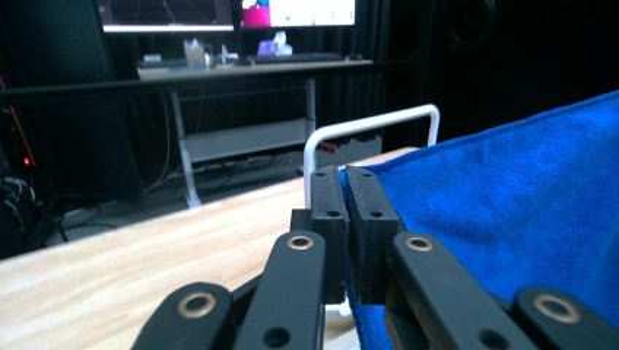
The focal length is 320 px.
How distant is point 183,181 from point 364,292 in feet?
6.808

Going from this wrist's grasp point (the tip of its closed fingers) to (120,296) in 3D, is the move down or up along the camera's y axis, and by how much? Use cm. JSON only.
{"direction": "down", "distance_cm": 12.6}

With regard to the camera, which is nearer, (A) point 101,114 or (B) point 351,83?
(A) point 101,114

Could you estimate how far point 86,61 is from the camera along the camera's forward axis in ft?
4.241

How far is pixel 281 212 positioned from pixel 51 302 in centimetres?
29.2

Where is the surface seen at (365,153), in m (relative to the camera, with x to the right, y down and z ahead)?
(0.427, -0.166, 2.430)

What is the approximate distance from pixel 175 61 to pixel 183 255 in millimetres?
1163

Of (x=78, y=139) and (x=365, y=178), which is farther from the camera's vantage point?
(x=78, y=139)

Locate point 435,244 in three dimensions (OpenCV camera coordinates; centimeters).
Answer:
(2.8, 1.5, 7.0)

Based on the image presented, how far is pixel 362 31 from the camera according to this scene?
233.6 centimetres

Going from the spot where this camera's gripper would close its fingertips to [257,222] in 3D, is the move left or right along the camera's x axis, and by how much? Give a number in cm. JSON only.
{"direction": "left", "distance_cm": 8.7}

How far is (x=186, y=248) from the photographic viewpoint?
418 millimetres

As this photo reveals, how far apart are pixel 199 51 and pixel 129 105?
2.588ft

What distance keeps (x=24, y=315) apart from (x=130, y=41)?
1.708 m

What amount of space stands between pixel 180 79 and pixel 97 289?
801 mm

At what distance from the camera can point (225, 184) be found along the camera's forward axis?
1.958m

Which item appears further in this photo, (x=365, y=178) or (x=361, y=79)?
(x=361, y=79)

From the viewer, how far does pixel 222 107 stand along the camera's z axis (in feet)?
6.606

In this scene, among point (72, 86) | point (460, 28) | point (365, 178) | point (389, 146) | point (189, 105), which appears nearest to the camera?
point (365, 178)

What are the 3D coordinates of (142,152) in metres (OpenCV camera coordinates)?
(-0.986, -0.136, 1.857)

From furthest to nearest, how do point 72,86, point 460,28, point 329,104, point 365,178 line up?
1. point 329,104
2. point 460,28
3. point 72,86
4. point 365,178

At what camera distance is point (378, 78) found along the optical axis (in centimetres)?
248.1

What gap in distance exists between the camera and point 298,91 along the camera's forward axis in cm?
226.3

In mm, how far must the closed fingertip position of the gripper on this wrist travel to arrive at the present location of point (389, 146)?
1560

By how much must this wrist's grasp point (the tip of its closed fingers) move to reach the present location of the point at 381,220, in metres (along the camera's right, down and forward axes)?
(0.008, 0.004, -0.037)

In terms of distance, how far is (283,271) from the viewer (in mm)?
61

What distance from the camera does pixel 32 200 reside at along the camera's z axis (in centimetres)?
142.7
